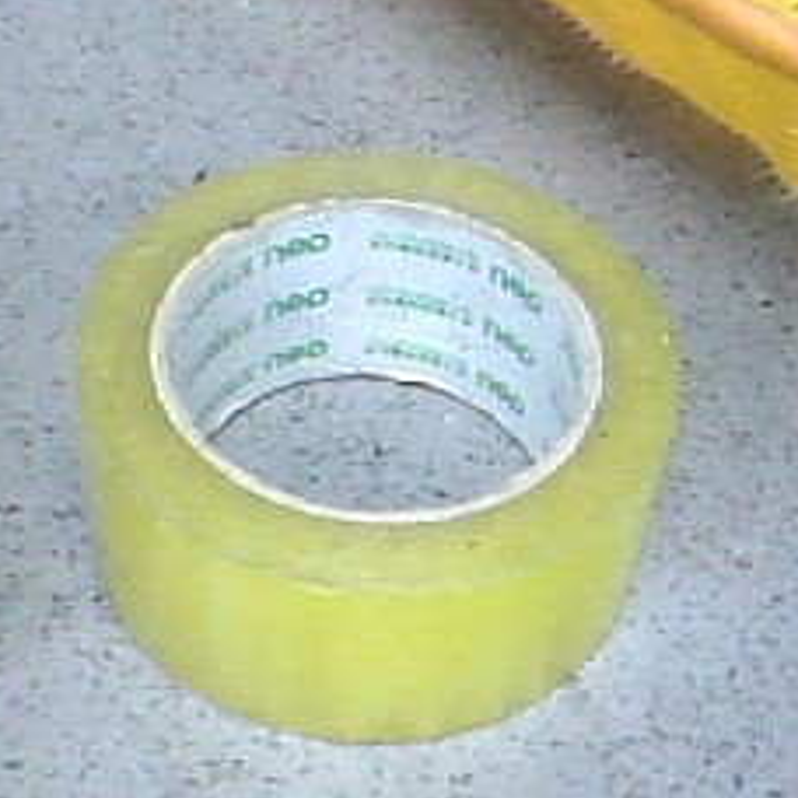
[request] check: width of the tape at pixel x=407, y=267 < 3 inches? Yes or no?
[reply] no
